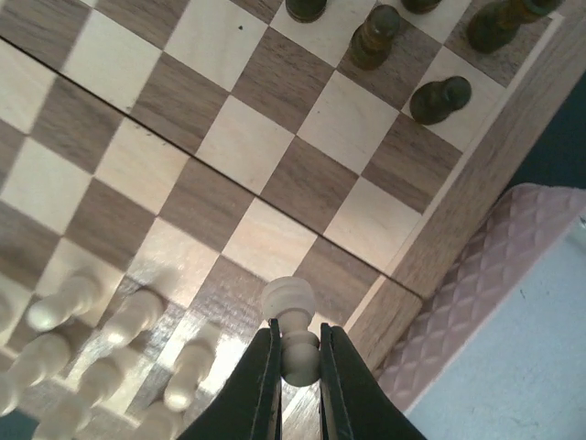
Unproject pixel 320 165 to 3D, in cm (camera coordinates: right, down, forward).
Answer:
(1.3, -2.2, 14.4)

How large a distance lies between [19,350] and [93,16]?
14.6 centimetres

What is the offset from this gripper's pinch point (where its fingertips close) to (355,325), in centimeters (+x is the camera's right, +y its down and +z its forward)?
(2.6, 1.2, 5.9)

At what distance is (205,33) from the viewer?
13.7 centimetres

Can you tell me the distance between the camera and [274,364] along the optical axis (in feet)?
0.233

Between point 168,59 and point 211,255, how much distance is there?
8.0 centimetres

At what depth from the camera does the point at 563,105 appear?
163 millimetres

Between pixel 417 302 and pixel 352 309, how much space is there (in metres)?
0.028

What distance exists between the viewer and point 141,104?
0.141 m

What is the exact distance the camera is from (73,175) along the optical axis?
14.6cm

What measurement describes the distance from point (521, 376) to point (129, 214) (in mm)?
205

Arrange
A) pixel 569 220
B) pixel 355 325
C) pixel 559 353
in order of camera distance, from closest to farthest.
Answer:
1. pixel 569 220
2. pixel 355 325
3. pixel 559 353

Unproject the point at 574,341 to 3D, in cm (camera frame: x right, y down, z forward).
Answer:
(14.3, 6.0, 17.8)

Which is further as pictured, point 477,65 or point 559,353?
point 559,353

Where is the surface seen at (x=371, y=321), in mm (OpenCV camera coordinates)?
(35, 43, 154)

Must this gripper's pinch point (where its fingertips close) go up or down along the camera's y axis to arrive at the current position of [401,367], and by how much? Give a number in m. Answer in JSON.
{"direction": "down", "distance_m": 0.028}

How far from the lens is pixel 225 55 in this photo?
13.8 centimetres

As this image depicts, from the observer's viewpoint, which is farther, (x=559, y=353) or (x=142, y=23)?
(x=559, y=353)

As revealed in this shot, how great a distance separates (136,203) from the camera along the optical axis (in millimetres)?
147

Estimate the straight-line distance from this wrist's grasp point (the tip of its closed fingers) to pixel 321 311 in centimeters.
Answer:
5.9

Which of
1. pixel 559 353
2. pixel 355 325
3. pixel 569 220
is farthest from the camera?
pixel 559 353

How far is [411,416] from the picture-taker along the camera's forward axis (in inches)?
7.24

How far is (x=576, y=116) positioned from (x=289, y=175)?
0.451 ft

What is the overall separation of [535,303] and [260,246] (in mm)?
139

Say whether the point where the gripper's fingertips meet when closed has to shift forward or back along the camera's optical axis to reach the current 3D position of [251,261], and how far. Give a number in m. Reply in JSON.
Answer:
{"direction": "forward", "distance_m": 0.055}

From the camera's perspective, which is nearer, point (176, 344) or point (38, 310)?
point (38, 310)

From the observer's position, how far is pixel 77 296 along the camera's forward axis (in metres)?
0.142
